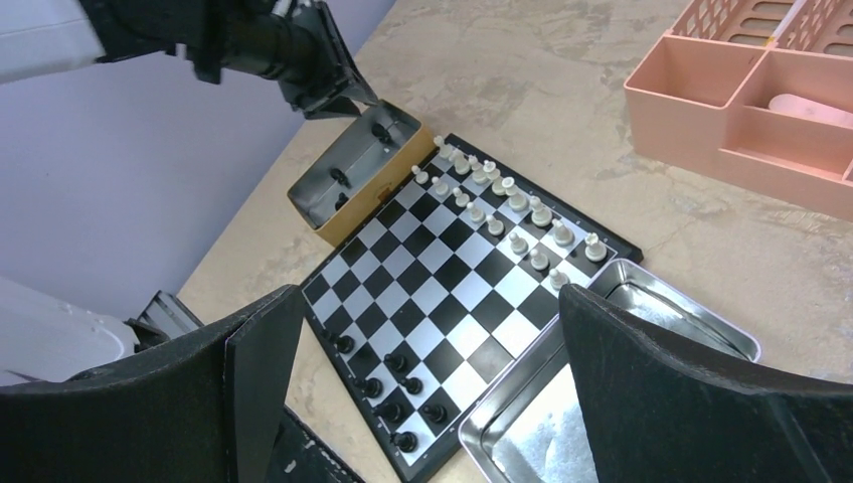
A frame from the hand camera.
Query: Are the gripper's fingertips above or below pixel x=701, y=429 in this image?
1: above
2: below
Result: 1: above
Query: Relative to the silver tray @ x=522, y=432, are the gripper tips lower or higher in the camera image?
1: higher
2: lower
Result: 1: higher
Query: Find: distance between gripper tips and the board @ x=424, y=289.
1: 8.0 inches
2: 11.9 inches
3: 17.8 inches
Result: 2: 11.9 inches
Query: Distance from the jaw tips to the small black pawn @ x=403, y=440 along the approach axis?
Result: 1.0 inches
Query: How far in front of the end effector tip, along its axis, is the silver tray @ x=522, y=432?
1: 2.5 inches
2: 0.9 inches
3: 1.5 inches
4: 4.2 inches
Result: 2: 0.9 inches
